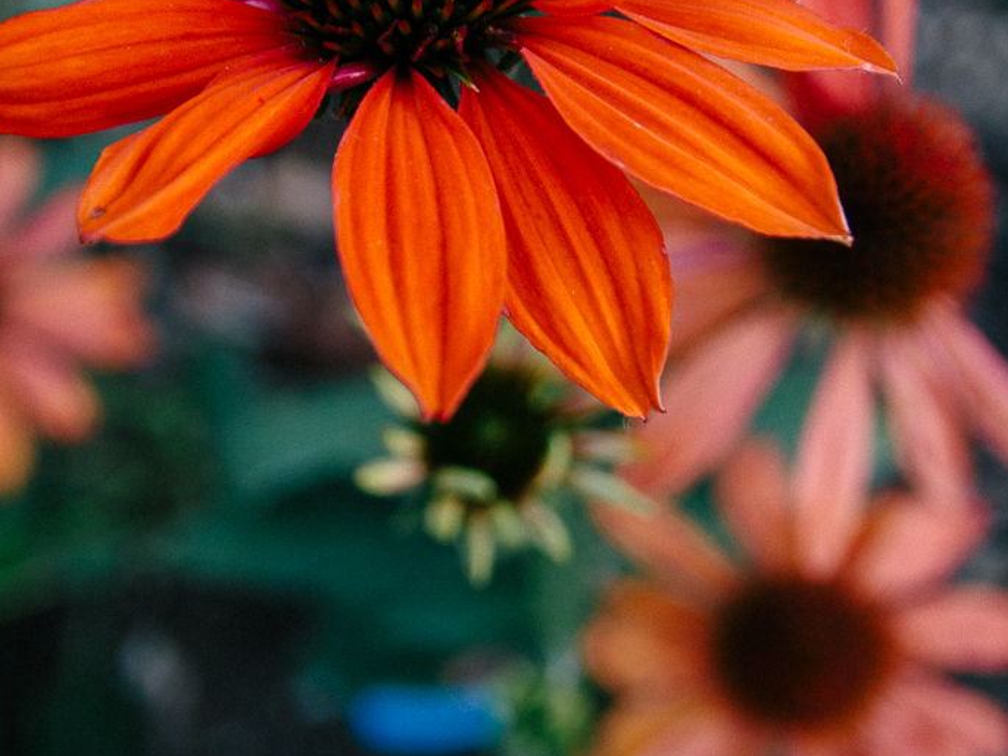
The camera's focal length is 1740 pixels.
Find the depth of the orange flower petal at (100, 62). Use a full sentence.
In this image, the depth of the orange flower petal at (100, 62) is roughly 148 mm.

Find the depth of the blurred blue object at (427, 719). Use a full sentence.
In this image, the depth of the blurred blue object at (427, 719) is roughly 323 mm.

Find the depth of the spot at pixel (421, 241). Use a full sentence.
In this image, the depth of the spot at pixel (421, 241) is roughly 145 mm.

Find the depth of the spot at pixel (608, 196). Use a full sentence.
In this image, the depth of the spot at pixel (608, 196) is roughly 153 mm.

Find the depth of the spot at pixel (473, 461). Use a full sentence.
In this image, the depth of the spot at pixel (473, 461) is roughly 191 mm.

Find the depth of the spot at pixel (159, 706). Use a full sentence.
In this image, the depth of the spot at pixel (159, 706) is roughly 446 mm.

